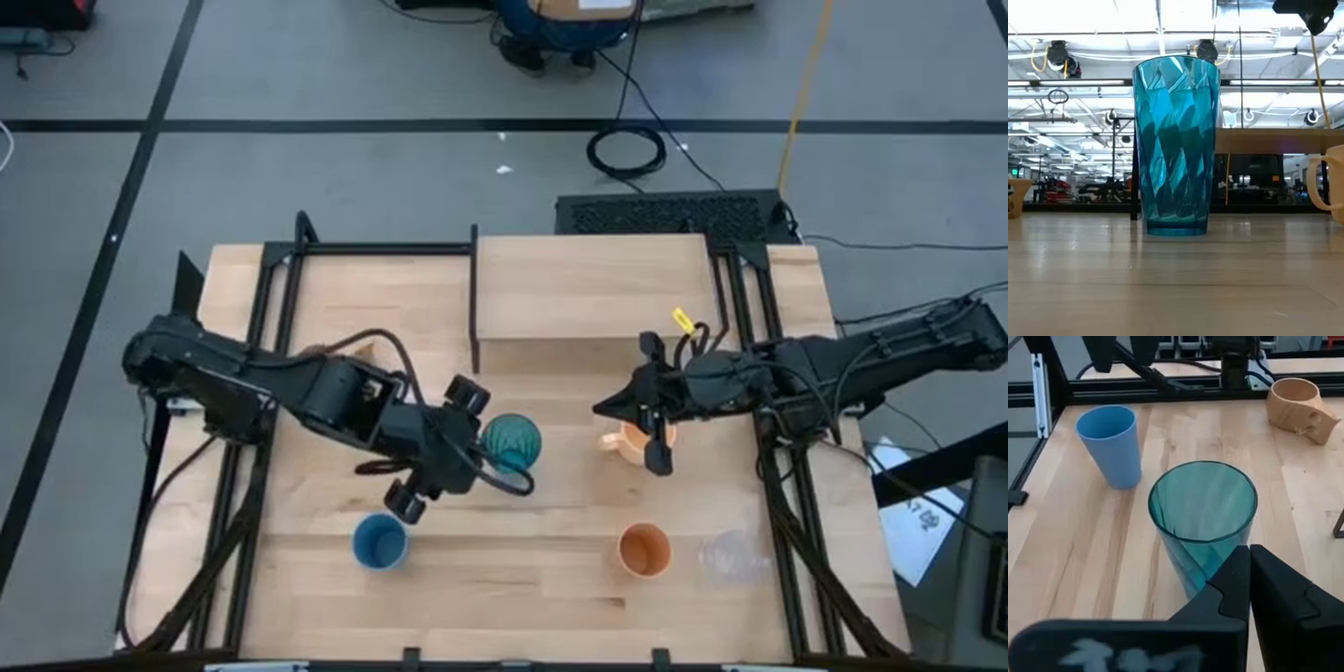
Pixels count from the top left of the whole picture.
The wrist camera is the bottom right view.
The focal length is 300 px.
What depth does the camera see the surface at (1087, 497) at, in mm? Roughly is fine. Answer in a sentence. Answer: That's 485 millimetres.
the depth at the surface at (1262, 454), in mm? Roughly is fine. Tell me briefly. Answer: 506 millimetres.
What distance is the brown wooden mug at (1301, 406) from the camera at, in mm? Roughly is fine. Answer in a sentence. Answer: It's about 483 millimetres away.
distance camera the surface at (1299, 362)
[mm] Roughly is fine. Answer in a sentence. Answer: I'd say 696 millimetres.
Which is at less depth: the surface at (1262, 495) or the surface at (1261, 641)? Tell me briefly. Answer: Should be the surface at (1261, 641).
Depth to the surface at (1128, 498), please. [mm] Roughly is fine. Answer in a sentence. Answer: Its depth is about 473 millimetres.
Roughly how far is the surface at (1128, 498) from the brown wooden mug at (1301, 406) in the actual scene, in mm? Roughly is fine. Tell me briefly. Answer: 322 millimetres or so.
